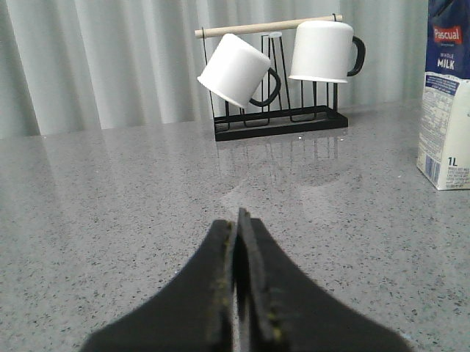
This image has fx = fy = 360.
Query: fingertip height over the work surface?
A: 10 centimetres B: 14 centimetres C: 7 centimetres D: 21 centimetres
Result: A
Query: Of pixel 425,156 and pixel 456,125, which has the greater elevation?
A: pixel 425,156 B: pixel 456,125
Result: B
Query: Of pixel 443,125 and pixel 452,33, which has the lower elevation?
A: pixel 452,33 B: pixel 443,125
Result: B
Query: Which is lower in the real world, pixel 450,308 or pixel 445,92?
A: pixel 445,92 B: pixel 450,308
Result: B
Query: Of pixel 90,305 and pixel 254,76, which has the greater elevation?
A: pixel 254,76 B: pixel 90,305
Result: A
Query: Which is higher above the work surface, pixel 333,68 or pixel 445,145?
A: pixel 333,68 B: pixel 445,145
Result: A
